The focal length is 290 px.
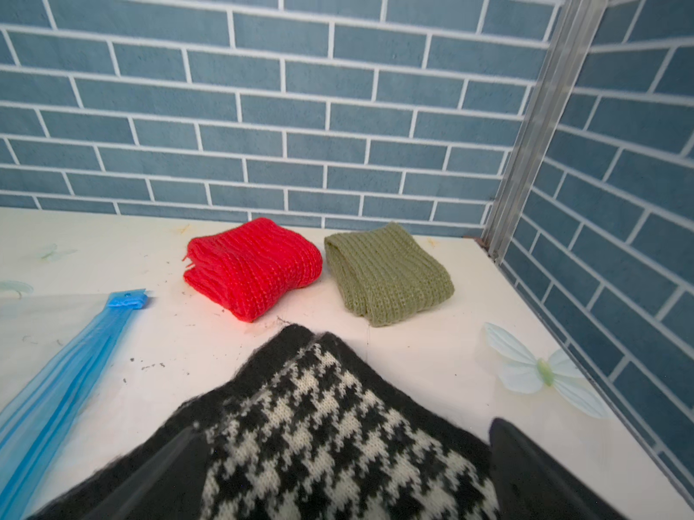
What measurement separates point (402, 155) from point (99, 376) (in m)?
0.43

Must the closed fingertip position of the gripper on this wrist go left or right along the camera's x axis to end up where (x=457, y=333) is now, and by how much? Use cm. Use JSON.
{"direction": "right", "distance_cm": 11.7}

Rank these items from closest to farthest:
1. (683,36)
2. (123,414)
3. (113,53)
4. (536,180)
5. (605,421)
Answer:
(123,414) → (605,421) → (683,36) → (113,53) → (536,180)

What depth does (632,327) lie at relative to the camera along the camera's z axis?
0.30m

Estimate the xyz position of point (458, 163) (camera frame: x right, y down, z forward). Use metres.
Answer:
(0.173, -0.139, 0.463)

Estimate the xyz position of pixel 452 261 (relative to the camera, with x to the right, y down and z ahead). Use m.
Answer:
(0.152, 0.002, 0.426)

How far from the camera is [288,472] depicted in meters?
0.15

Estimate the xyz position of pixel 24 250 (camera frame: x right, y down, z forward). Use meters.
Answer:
(-0.386, -0.010, 0.338)

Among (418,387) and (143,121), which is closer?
(418,387)

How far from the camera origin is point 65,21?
0.34 meters

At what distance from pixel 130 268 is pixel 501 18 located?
0.53m

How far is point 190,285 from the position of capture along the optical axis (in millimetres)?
318

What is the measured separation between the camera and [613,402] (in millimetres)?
318

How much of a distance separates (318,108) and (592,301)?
0.41 m

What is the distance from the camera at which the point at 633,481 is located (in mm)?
208

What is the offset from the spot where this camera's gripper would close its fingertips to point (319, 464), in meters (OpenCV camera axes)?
(-0.012, 0.049, 0.059)

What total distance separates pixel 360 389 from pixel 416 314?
153 millimetres

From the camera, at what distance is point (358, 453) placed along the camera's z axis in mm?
157

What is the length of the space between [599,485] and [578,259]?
24.9cm

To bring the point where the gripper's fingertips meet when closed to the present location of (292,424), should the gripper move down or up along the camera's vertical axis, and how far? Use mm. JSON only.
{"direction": "down", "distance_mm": 36}

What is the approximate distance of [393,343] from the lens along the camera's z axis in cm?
28.6

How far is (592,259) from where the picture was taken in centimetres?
35.2

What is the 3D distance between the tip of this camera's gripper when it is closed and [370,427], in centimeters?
8.5

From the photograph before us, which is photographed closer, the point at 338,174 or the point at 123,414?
the point at 123,414

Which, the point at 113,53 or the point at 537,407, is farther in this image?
the point at 113,53

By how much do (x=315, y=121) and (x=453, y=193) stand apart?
0.24 metres

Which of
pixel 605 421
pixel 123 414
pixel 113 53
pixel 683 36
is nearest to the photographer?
pixel 123 414
